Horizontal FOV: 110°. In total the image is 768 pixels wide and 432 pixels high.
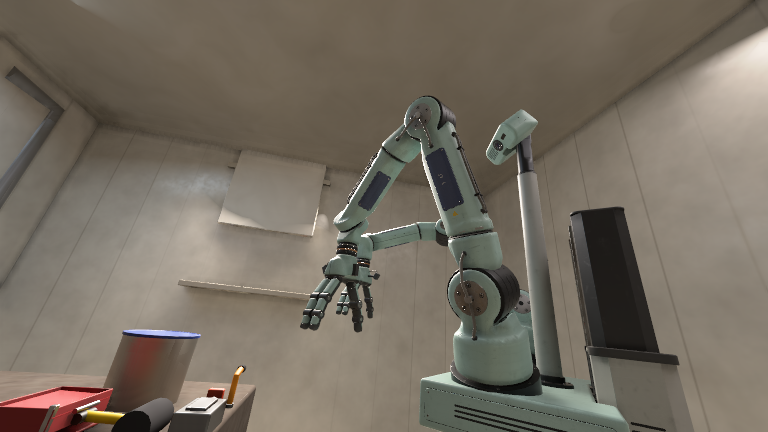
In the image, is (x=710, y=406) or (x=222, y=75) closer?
(x=710, y=406)

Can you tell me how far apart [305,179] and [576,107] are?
220.5cm

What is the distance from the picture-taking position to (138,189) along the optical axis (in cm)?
229.9

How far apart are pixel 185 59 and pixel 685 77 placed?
2783 mm

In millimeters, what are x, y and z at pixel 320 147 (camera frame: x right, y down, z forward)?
(-571, -616, 2452)

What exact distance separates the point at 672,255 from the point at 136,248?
342.3 cm

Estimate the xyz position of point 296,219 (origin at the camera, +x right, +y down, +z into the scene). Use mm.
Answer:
(-792, 32, 2468)

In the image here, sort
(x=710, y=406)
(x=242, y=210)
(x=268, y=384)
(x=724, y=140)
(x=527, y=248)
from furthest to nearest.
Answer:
(x=242, y=210), (x=268, y=384), (x=724, y=140), (x=710, y=406), (x=527, y=248)

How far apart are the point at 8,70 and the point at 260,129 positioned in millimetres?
1472

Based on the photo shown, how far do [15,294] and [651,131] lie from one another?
414.4 centimetres

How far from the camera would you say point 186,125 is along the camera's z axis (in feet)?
7.661

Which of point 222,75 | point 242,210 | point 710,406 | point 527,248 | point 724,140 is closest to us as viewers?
point 527,248

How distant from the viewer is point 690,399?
1149 millimetres

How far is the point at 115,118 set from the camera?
7.666 ft

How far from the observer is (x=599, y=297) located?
1.787ft

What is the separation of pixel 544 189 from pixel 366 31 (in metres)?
1.730

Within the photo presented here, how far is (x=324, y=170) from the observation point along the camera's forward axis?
8.852ft

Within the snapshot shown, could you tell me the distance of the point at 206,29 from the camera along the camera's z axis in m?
1.511

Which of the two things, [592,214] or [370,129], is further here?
[370,129]

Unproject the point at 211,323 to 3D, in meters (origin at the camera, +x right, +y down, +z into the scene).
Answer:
(-1.319, 0.822, 2.087)

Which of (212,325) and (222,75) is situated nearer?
(222,75)

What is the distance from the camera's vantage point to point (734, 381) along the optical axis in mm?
1038

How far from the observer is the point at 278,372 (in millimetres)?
2074
